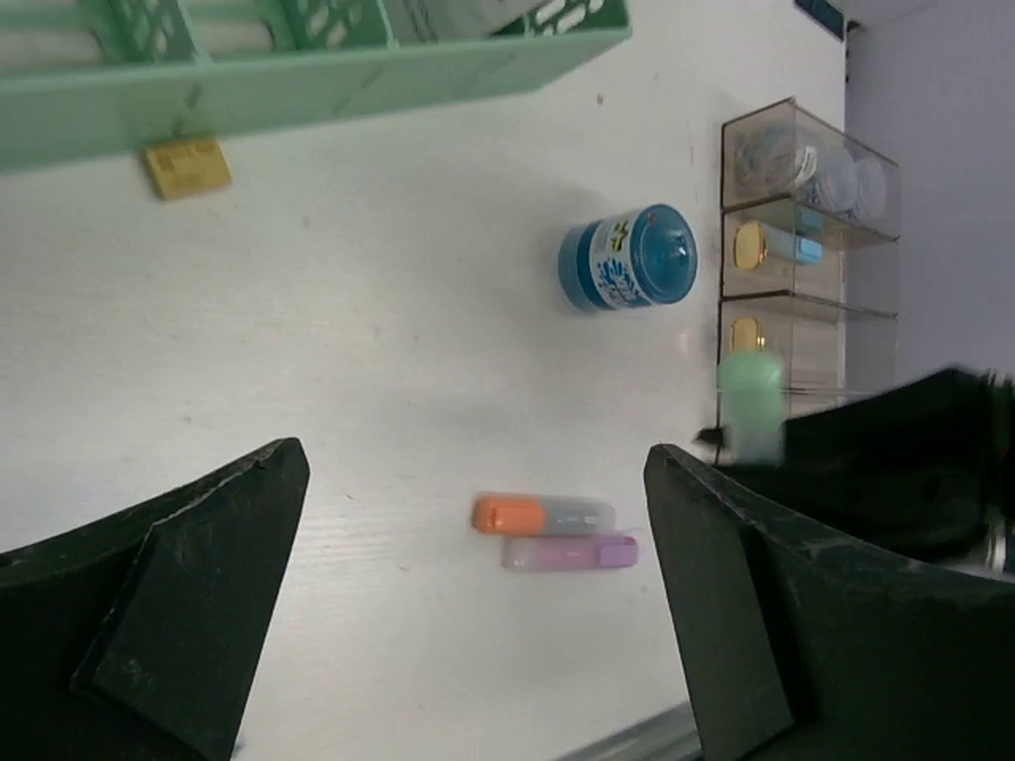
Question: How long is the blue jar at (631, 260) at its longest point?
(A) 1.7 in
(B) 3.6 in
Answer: (B) 3.6 in

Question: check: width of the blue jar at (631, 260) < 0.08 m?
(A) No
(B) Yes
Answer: (B) Yes

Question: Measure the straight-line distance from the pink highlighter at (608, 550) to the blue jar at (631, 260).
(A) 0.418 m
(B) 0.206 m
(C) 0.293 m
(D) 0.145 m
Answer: (B) 0.206 m

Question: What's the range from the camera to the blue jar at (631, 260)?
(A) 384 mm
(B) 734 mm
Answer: (A) 384 mm

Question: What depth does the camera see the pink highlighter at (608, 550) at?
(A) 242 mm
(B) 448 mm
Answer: (B) 448 mm

